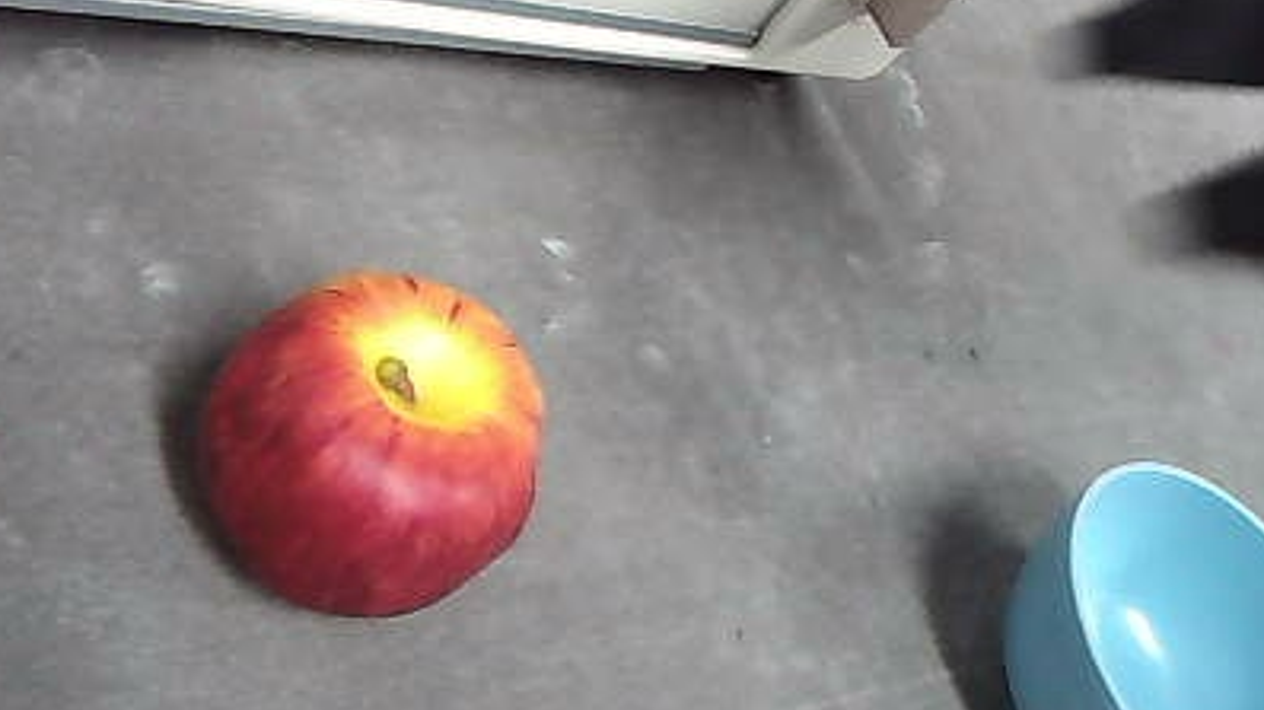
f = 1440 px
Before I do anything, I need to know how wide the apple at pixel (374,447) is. 3.1 in
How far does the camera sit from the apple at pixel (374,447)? 11.6 in
